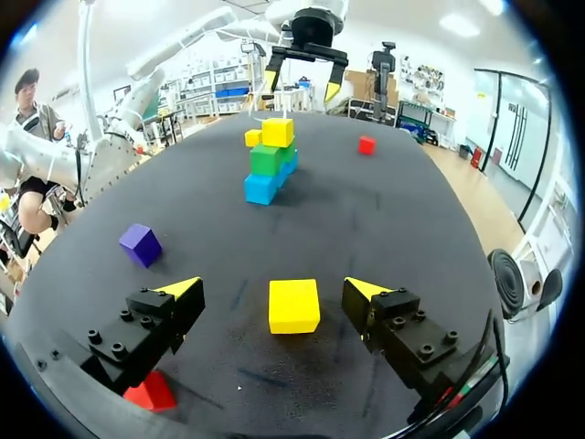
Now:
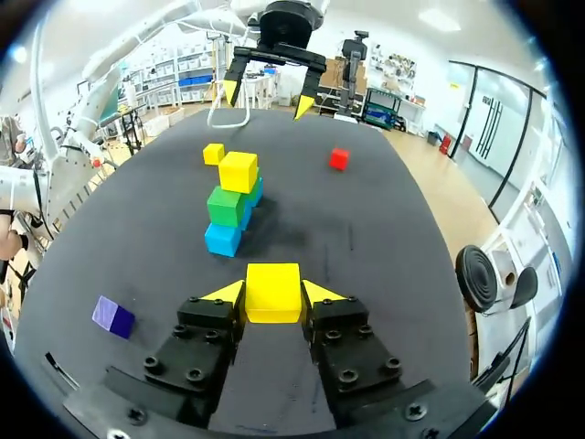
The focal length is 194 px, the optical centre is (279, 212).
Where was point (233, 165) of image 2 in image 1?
[272, 123]
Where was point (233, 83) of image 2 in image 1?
[272, 73]
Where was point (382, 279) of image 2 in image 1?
[408, 235]
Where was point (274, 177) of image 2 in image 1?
[308, 157]
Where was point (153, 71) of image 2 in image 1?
[190, 82]
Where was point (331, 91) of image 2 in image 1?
[364, 105]
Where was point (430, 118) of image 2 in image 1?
[460, 131]
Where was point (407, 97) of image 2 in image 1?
[437, 109]
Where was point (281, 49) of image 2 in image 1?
[310, 48]
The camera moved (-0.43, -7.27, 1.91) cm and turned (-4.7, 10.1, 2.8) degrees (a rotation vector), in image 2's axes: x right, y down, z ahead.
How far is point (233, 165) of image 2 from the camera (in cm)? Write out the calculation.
In image 1: (272, 123)
Lens distortion: too large to triangulate
Estimated depth ≈ 17.0 cm
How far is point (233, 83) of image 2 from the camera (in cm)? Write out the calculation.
In image 1: (272, 73)
Lens distortion: too large to triangulate
Estimated depth ≈ 21.1 cm
